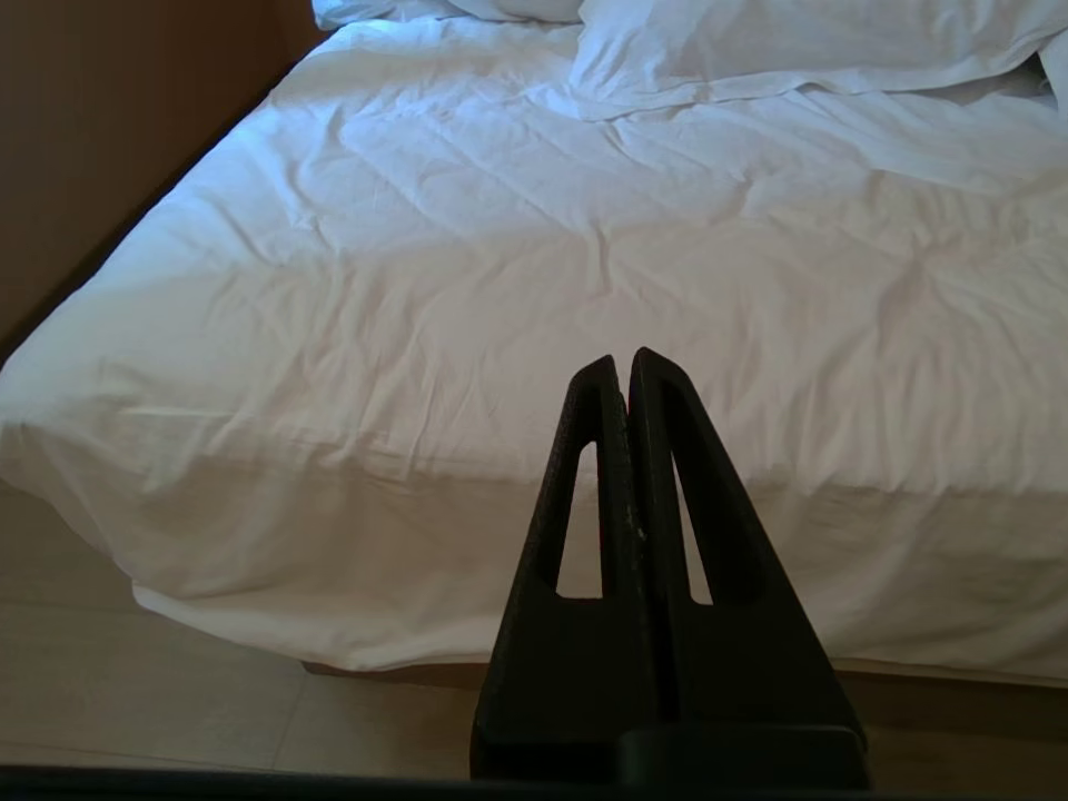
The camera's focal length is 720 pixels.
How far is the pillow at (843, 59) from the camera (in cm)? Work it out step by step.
True size ≈ 61.3 cm
Edge pixels: (576, 59), (1025, 59)
Apparent size = 1025 - 576 = 449 px
Depth = focal length * true size / apparent size = 720 * 61.3 / 449 = 98.3 cm
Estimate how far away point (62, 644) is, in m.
1.14
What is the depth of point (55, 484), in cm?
68.6
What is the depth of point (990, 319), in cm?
62.4
